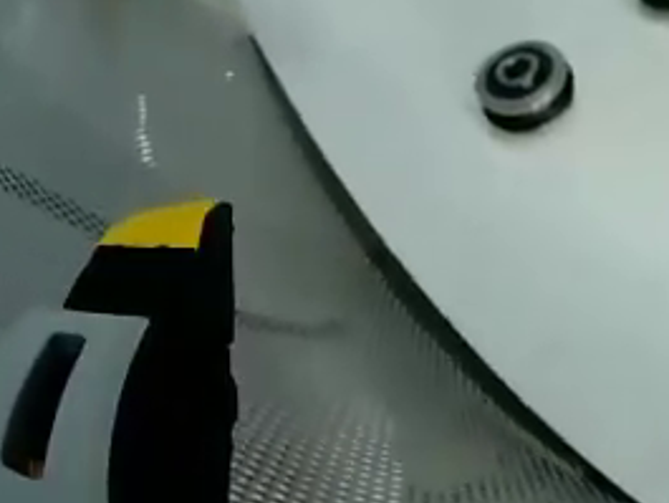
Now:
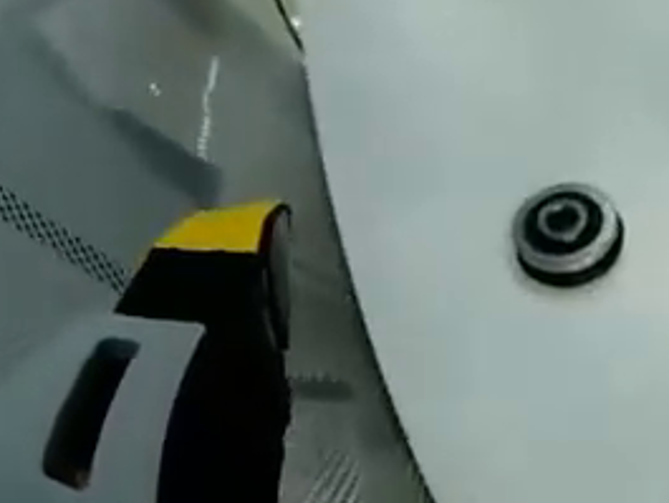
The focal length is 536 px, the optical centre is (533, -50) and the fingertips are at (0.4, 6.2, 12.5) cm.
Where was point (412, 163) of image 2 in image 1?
[368, 67]
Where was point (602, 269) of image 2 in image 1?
[558, 108]
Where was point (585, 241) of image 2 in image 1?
[539, 83]
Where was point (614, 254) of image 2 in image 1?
[567, 92]
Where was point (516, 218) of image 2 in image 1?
[477, 76]
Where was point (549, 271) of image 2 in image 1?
[511, 115]
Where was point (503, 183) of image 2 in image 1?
[452, 52]
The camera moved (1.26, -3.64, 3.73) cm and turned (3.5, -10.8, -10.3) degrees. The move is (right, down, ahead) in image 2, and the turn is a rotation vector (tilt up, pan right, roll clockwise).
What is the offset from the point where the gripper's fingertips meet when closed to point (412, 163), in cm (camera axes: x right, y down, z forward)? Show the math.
Same point in image 1: (368, 67)
Lens distortion: too large to triangulate
Estimated depth ≈ 26.0 cm
Right of the camera ≈ -6.3 cm
Down from the camera ≈ 11.1 cm
Offset = (right, down, depth) − fingertips = (-6.3, 11.1, 26.0) − (0.4, 6.2, 12.5) = (-6.7, 4.9, 13.5) cm
Would the fingertips close on that exact spot? no
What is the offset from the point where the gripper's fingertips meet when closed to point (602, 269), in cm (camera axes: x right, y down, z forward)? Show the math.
Same point in image 1: (558, 108)
Lens distortion: too large to triangulate
Estimated depth ≈ 17.6 cm
Right of the camera ≈ 2.6 cm
Down from the camera ≈ 12.1 cm
Offset = (right, down, depth) − fingertips = (2.6, 12.1, 17.6) − (0.4, 6.2, 12.5) = (2.2, 5.9, 5.1) cm
Would the fingertips close on that exact spot? no
